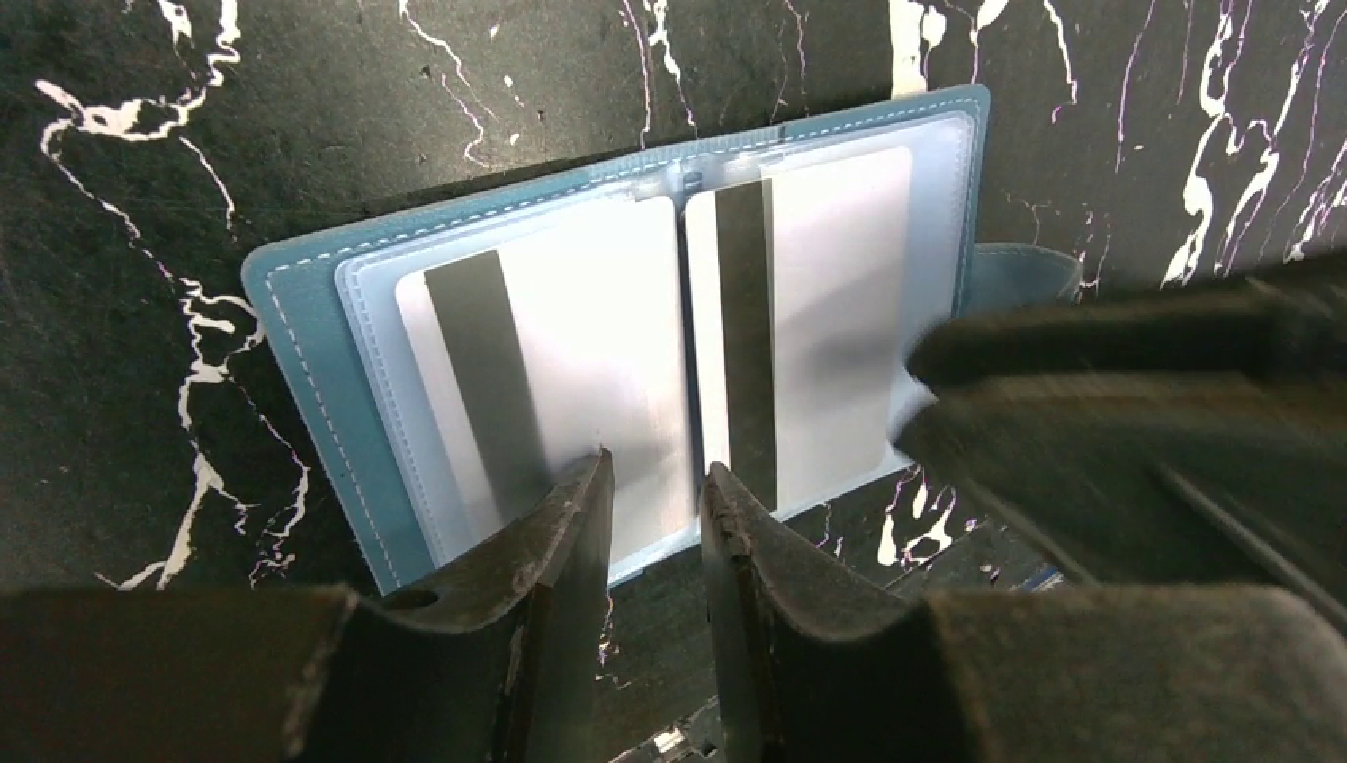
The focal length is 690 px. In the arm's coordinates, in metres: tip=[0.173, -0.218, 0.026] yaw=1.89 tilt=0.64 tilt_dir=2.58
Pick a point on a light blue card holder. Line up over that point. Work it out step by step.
Light blue card holder: pixel (310, 350)
Going straight down, the gripper lands at: (636, 455)
Error right in the picture ≈ -0.058 m
Error up in the picture ≈ 0.037 m
Picture right, in the arm's axes = (cos(yaw), sin(yaw)) = (cos(1.89), sin(1.89)) = (-0.314, 0.949)
Picture up, in the arm's axes = (-sin(yaw), cos(yaw)) = (-0.949, -0.314)
Move = error right × picture right + error up × picture up = -0.058 × (-0.314, 0.949) + 0.037 × (-0.949, -0.314) = (-0.017, -0.067) m
Goal = tip + move = (0.173, -0.218) + (-0.017, -0.067) = (0.156, -0.285) m
Distance to move = √((-0.017)² + (-0.067)²) = 0.069 m
Lined up before moving (within 0.02 m)? 0.069 ≥ 0.02, so no
